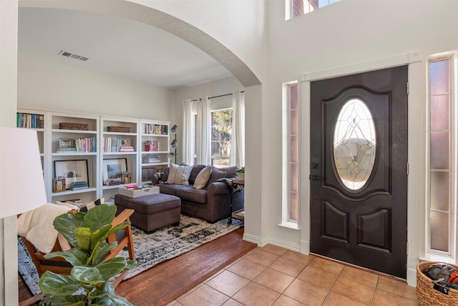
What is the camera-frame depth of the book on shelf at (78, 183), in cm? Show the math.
Edge pixels: (71, 183), (88, 183)
Real size across the line of sight: about 33.4 cm
Size in pixels = 88 - 71 = 17 px
Focal length: about 230 px
Depth = focal length * real size / size in pixels = 230 * 33.4 / 17 = 451.9 cm
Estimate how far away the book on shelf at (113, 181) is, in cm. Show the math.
Edge pixels: (104, 182), (120, 181)
Real size across the line of sight: about 35.4 cm
Size in pixels = sqrt((120 - 104)^2 + (182 - 181)^2) = 16 px
Depth = focal length * real size / size in pixels = 230 * 35.4 / 16 = 508.9 cm
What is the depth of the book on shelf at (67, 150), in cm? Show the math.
Edge pixels: (57, 150), (76, 150)
Real size across the line of sight: about 36.2 cm
Size in pixels = 76 - 57 = 19 px
Depth = focal length * real size / size in pixels = 230 * 36.2 / 19 = 438.2 cm
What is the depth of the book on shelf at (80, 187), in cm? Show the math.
Edge pixels: (70, 187), (88, 185)
Real size across the line of sight: about 35.4 cm
Size in pixels = sqrt((88 - 70)^2 + (187 - 185)^2) = 18 px
Depth = focal length * real size / size in pixels = 230 * 35.4 / 18 = 452.3 cm
